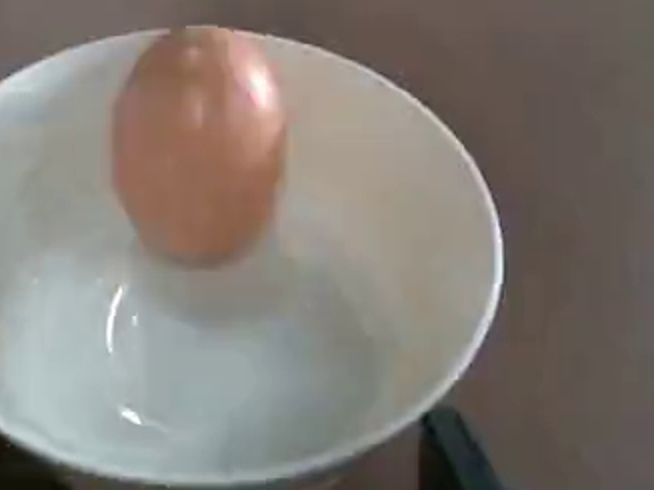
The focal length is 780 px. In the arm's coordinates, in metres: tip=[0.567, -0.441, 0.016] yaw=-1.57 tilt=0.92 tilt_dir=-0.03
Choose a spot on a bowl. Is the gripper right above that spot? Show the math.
Bowl: pixel (195, 295)
Where the gripper would land: (197, 449)
Error right in the picture ~ -0.002 m
Error up in the picture ~ 0.039 m
Picture right, in the arm's axes = (cos(yaw), sin(yaw)) = (cos(-1.57), sin(-1.57)) = (0.001, -1.000)
Picture up, in the arm's axes = (-sin(yaw), cos(yaw)) = (1.000, 0.001)
Move = error right * picture right + error up * picture up = -0.002 * (0.001, -1.000) + 0.039 * (1.000, 0.001) = (0.039, 0.002) m
Target = tip + move = (0.567, -0.441) + (0.039, 0.002) = (0.606, -0.439) m
Distance to move = sqrt(0.039**2 + 0.002**2) = 0.039 m
Lined up (within 0.02 m)? 0.039 >= 0.02, so no
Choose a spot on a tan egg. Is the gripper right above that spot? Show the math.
Tan egg: pixel (199, 141)
Where the gripper would land: (197, 449)
Error right in the picture ~ -0.001 m
Error up in the picture ~ 0.054 m
Picture right, in the arm's axes = (cos(yaw), sin(yaw)) = (cos(-1.57), sin(-1.57)) = (0.001, -1.000)
Picture up, in the arm's axes = (-sin(yaw), cos(yaw)) = (1.000, 0.001)
Move = error right * picture right + error up * picture up = -0.001 * (0.001, -1.000) + 0.054 * (1.000, 0.001) = (0.054, 0.001) m
Target = tip + move = (0.567, -0.441) + (0.054, 0.001) = (0.621, -0.440) m
Distance to move = sqrt(0.054**2 + 0.001**2) = 0.054 m
Lined up (within 0.02 m)? 0.054 >= 0.02, so no
